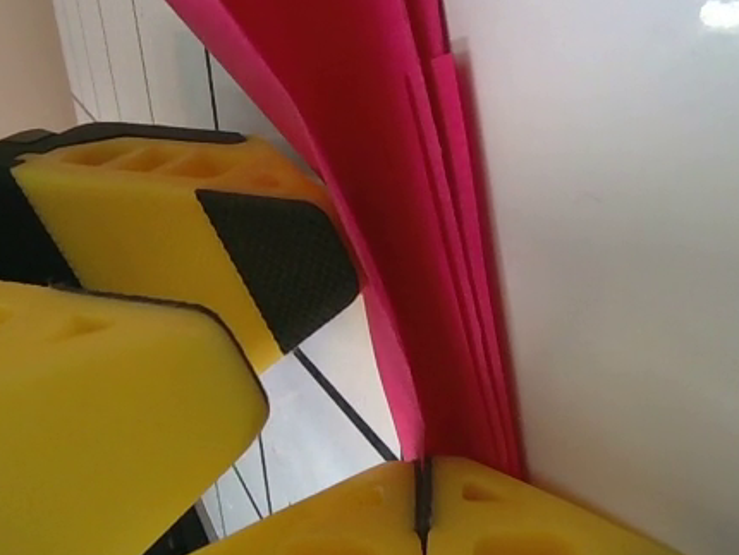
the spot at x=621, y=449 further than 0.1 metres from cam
no
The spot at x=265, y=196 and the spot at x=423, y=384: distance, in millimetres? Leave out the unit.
34
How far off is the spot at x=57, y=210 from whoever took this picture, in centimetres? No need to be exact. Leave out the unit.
11
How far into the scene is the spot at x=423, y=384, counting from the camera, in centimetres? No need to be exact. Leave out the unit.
9
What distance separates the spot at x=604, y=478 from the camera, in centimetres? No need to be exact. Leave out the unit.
7
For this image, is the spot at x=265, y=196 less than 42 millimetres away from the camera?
no
